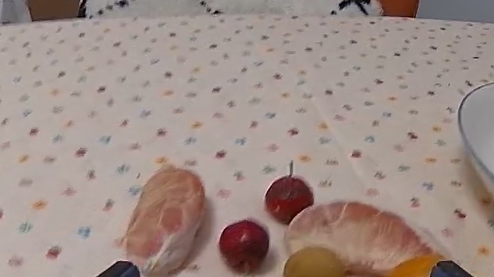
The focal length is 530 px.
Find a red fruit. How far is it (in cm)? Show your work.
Location: (243, 244)
Opposite edges: (234, 223), (257, 268)
Apparent span = sqrt((257 - 234)**2 + (268 - 223)**2) = 51 px
Actual span ~ 2.4 cm
Distance = focal length * actual span / apparent span = 530 * 2.4 / 51 = 24.9 cm
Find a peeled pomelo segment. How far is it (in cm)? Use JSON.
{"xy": [369, 238], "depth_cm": 25.8}
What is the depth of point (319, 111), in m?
0.391
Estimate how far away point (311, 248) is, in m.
0.240
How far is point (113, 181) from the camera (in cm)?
29.8
